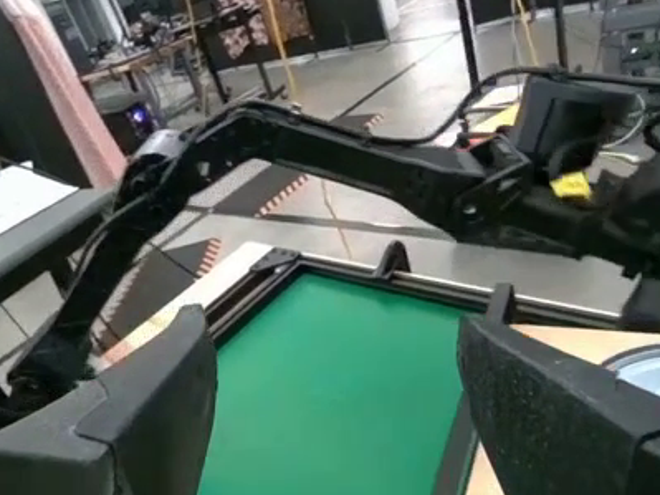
Give me the range from the camera to point (528, 320). Roughly is fine.
Roughly 595 mm from the viewpoint.
Estimate the distance from the camera to point (368, 146). Roughly is fine.
I'd estimate 438 mm.
nearer the camera? point (283, 182) or point (508, 237)
It looks like point (508, 237) is nearer.
Give me the direct distance from point (366, 229) to point (450, 328). Roughly is fine.
Roughly 2005 mm.
Tell me the distance from the camera to point (366, 229). Roughly is fine.
2608 mm or so.
